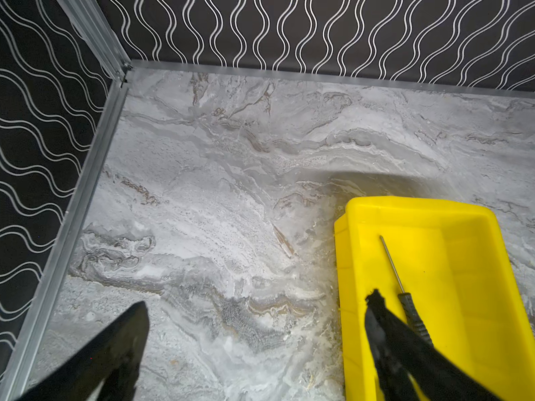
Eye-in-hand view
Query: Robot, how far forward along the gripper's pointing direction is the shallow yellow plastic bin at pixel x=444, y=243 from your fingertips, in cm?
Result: 19.9
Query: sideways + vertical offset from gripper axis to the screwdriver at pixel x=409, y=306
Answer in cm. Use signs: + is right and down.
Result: 19.3, 16.6
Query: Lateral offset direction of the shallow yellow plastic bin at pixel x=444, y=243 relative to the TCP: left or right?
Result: right
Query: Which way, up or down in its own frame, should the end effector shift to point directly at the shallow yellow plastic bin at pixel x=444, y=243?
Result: down
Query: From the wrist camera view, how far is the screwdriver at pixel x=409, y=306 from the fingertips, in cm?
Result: 28.8
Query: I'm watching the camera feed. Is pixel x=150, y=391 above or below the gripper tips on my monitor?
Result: below
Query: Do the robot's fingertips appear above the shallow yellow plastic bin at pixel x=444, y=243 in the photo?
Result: no
